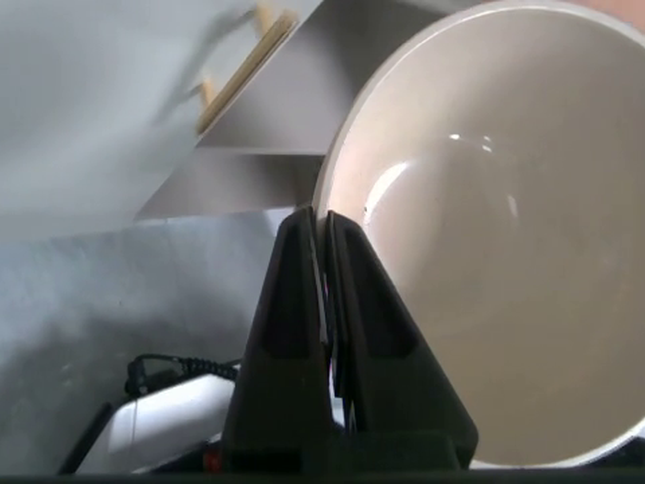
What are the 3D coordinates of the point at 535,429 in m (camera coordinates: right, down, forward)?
(0.073, 0.064, 0.154)

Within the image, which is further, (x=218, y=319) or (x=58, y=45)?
(x=218, y=319)

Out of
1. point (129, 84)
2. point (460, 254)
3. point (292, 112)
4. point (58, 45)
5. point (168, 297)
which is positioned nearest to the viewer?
point (460, 254)

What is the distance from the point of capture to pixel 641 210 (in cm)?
16.6

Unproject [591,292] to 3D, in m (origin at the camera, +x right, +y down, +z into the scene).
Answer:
(0.103, 0.019, 0.175)

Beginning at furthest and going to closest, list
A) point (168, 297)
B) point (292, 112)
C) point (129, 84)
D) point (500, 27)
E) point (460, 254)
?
1. point (168, 297)
2. point (292, 112)
3. point (129, 84)
4. point (460, 254)
5. point (500, 27)

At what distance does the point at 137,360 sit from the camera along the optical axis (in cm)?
63.0

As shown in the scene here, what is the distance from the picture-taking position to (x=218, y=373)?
0.673 meters

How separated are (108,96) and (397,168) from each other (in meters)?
0.247

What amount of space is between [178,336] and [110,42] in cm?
70.8

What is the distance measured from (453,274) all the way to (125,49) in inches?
9.38

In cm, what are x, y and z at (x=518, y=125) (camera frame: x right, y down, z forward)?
(7.4, -4.4, 17.2)

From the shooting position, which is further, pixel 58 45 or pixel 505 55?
pixel 58 45

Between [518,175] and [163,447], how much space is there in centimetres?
61.6

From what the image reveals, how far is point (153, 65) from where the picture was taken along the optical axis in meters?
0.293

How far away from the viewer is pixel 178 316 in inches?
34.34

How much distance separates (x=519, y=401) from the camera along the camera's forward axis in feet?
0.531

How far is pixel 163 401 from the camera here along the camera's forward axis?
2.009ft

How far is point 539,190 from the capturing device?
0.180 m

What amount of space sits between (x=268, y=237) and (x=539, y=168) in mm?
877

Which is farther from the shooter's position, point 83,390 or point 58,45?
point 83,390

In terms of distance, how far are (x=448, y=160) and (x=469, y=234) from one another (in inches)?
1.24

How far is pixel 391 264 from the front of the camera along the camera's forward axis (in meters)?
0.176
